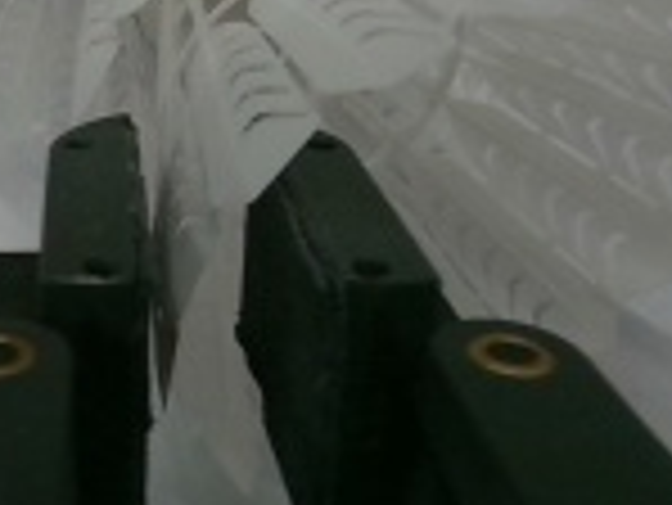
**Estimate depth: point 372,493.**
approximately 7.9 cm

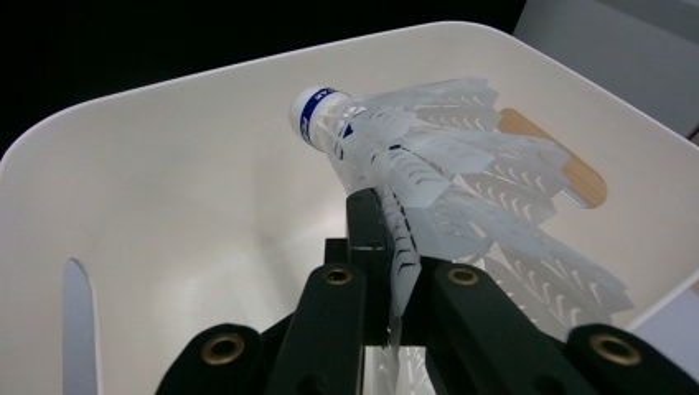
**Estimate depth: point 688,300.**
approximately 26.4 cm

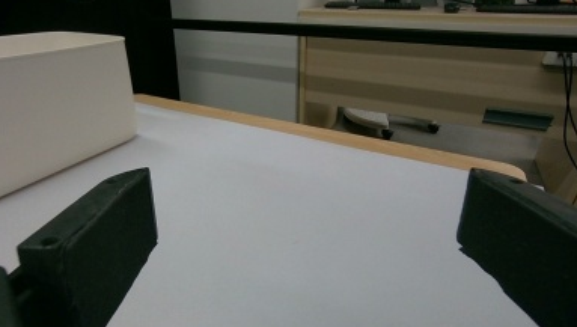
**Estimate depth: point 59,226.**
approximately 6.3 cm

